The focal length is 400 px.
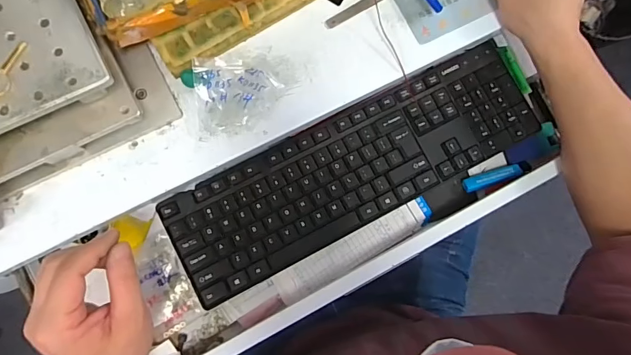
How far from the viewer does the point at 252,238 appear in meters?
0.423

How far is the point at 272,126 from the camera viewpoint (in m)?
0.394

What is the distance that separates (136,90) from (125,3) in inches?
3.03

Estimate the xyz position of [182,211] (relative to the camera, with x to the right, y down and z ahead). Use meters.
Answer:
(-0.140, 0.035, 0.423)

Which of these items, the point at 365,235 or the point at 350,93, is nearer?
the point at 350,93

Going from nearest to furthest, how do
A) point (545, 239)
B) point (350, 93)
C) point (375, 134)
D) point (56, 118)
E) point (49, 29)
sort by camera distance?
point (49, 29)
point (56, 118)
point (350, 93)
point (375, 134)
point (545, 239)

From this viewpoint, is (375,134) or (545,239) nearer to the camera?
(375,134)

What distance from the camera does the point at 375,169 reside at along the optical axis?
44.2 cm

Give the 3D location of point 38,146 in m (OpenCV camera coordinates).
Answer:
(-0.222, -0.025, 0.323)

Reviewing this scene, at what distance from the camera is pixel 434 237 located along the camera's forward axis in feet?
1.436

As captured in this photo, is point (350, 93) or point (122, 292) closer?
point (122, 292)

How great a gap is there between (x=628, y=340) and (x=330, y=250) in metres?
0.265

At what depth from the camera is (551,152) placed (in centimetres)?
46.9

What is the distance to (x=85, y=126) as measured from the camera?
0.329 metres

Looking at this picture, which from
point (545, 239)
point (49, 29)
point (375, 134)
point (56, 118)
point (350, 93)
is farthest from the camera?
point (545, 239)

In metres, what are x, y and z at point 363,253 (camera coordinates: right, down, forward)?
(0.055, 0.085, 0.452)

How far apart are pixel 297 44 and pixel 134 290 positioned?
27.1 cm

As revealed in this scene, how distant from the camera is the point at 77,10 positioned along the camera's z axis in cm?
30.2

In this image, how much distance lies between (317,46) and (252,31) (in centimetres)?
6.5

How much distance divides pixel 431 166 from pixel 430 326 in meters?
0.168

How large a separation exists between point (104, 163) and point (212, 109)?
111 mm

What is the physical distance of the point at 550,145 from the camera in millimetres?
477

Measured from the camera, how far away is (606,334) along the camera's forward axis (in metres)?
0.268
